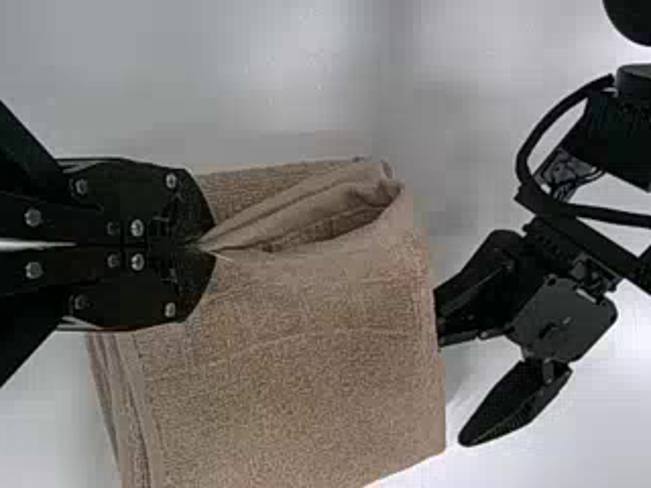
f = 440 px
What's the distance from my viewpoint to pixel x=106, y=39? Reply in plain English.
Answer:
Approximately 22.4 centimetres.
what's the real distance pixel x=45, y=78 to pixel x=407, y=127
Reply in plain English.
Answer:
About 20.4 centimetres apart.
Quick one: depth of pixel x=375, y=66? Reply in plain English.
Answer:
Maybe 28.4 centimetres.
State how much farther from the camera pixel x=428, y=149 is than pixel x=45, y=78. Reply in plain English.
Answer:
Depth difference is 9.2 centimetres.
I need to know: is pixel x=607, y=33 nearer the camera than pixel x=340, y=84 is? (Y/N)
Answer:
N
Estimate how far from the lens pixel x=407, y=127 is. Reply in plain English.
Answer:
About 29.9 centimetres from the camera.
